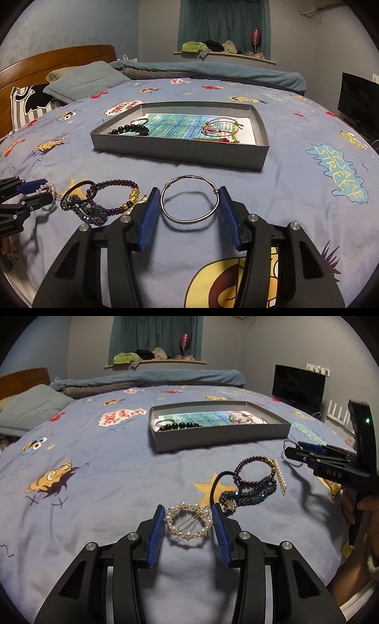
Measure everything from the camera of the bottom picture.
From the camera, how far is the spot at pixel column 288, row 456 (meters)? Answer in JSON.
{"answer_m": 0.186}

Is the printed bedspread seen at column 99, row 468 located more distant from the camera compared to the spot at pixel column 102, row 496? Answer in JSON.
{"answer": true}

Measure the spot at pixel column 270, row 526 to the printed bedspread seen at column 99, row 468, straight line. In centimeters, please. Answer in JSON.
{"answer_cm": 23.4}

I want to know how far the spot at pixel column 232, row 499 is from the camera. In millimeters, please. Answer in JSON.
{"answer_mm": 151}

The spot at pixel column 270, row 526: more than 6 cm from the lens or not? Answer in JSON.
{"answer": true}

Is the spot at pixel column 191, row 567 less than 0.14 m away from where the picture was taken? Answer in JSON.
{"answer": true}

